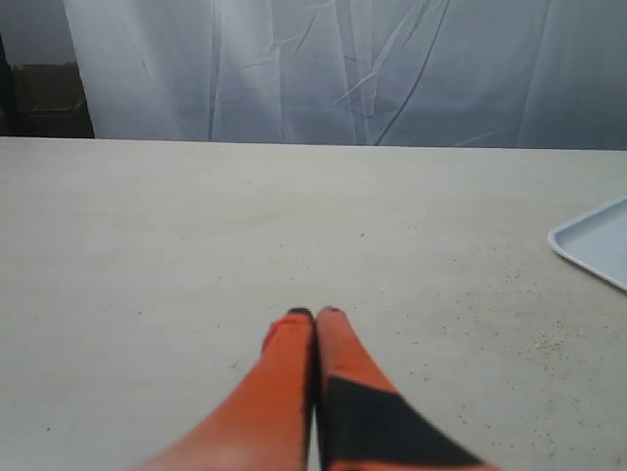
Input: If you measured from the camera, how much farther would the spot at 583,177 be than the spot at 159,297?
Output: 209 mm.
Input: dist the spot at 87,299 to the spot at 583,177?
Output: 581 mm.
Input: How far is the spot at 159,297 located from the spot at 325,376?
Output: 344 mm.
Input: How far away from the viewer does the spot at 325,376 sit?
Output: 89 mm.
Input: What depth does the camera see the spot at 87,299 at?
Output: 402 mm.
